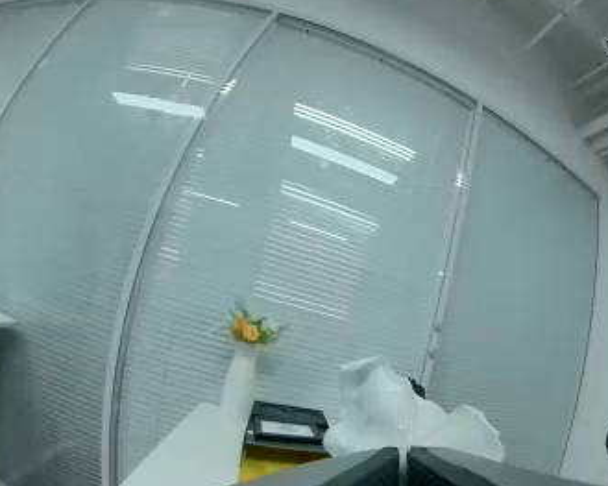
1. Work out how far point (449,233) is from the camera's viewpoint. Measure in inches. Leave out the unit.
41.5
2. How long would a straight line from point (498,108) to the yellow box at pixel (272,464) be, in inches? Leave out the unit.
71.2
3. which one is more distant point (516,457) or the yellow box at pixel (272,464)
point (516,457)
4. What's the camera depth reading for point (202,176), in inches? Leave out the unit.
41.1
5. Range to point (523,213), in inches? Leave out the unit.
44.1
